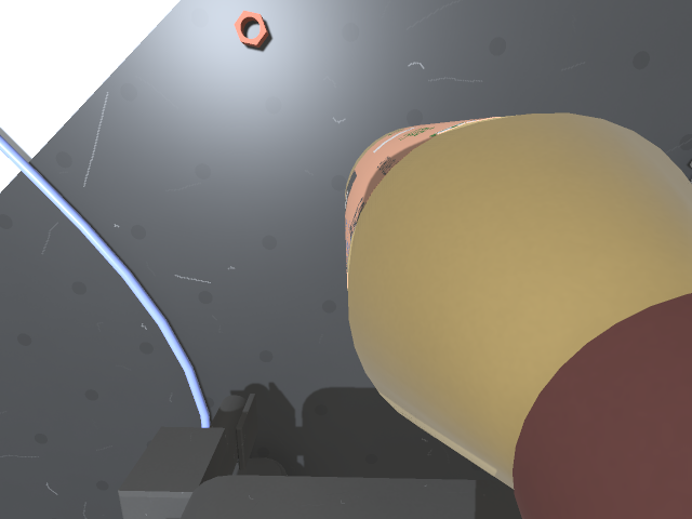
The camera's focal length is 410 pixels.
What distance is the bottle at pixel (522, 295) from the camera at? Answer in a sentence. Answer: From where the picture was taken, the bottle at pixel (522, 295) is about 3.9 centimeters away.
the depth at the nut at pixel (241, 25)? Answer in a sentence. Answer: The nut at pixel (241, 25) sits 14.0 centimeters from the camera.
Is the point at (616, 21) less than 40 centimeters from the camera? Yes or no? Answer: Yes
Say the depth of the point at (18, 67). Answer in a sentence. Answer: From where the picture was taken, the point at (18, 67) is about 14.9 centimeters away.
